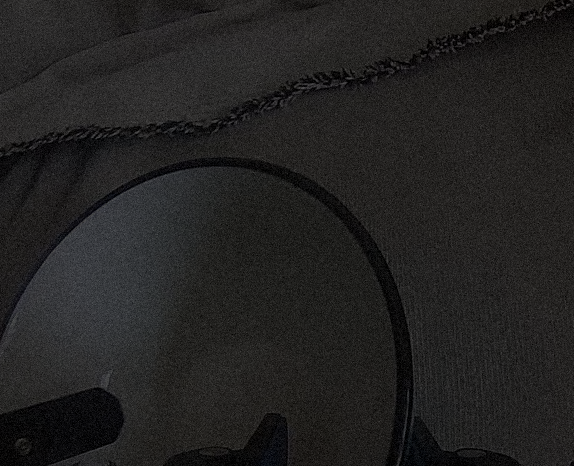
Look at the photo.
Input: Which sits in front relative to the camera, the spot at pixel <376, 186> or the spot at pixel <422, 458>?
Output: The spot at pixel <422, 458> is closest.
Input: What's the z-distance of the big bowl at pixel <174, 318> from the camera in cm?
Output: Approximately 17.5 cm.
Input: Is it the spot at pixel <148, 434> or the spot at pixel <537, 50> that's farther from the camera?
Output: It would be the spot at pixel <537, 50>.
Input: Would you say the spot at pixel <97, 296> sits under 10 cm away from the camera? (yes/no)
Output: no
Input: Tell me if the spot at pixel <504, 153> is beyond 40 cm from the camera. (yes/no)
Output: no
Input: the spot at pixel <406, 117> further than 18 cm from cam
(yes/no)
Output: yes
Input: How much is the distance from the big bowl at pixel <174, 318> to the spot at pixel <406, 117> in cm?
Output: About 13.3 cm apart.
